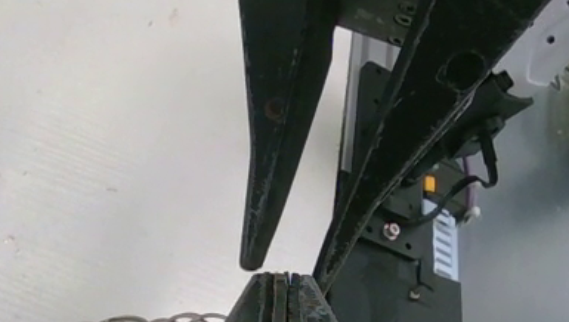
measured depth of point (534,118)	29.6in
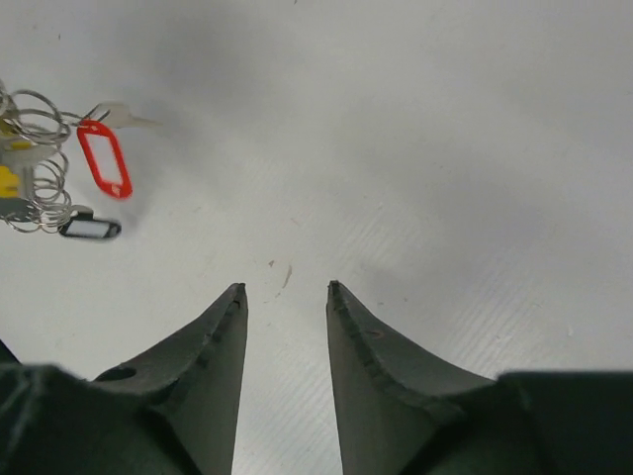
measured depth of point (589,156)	10.8in
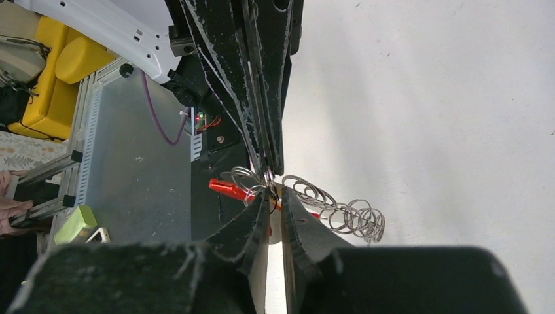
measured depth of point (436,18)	17.5in
